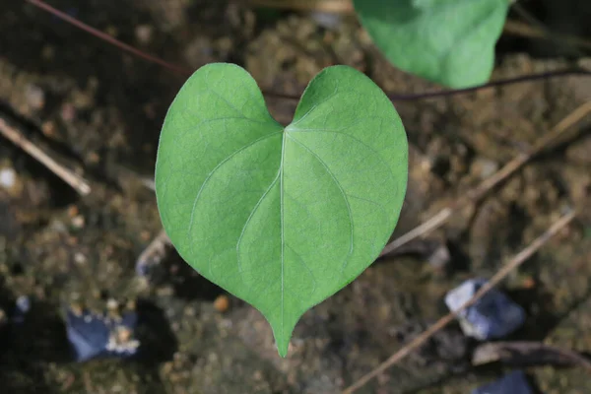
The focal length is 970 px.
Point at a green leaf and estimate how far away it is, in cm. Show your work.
Pixel: (280, 187)
Endpoints: (156, 183), (404, 189)
Size in the image = sqrt((404 - 156)^2 + (189 - 183)^2) = 248 px
Real size: about 5.1 cm
Distance from the camera = focal length * real size / size in the image = 970 * 5.1 / 248 = 19.9 cm
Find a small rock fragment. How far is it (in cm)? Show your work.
Pixel: (485, 311)
Endpoints: (447, 294), (520, 326)
Size in the image = sqrt((520 - 447)^2 + (326 - 294)^2) = 80 px
Real size: about 2.2 cm
Distance from the camera = focal length * real size / size in the image = 970 * 2.2 / 80 = 26.7 cm
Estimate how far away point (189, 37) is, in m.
0.30
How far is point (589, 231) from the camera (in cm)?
29.1
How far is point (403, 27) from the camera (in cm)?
26.2
